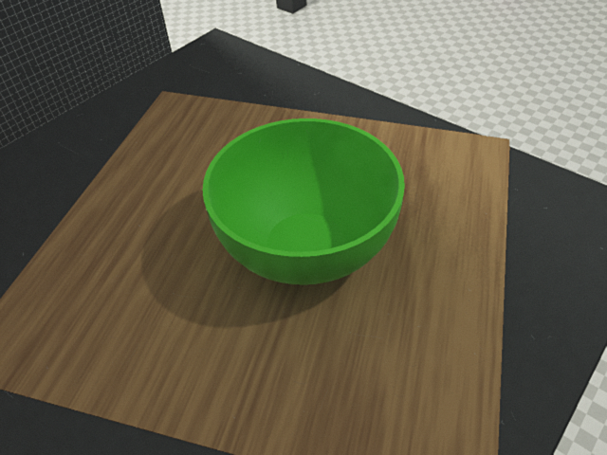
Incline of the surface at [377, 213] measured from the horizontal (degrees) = 56
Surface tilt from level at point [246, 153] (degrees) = 85
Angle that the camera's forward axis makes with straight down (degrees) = 42
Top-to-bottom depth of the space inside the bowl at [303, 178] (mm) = 80
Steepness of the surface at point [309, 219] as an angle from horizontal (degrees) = 0
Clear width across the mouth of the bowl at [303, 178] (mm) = 159
